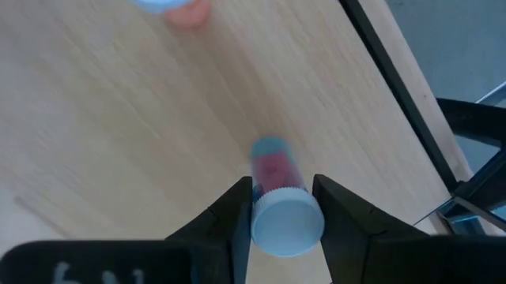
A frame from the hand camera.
If the image's left-right axis were reversed, which side of the pinkish-orange bottle at (185, 12) would the white cap at (287, 218) be on: left or right?
Left.
To slide the pinkish-orange bottle at (185, 12) until it touches the white cap at (287, 218), which way, left or right, must the pinkish-orange bottle at (185, 12) be pushed as seen in the image?
Right.
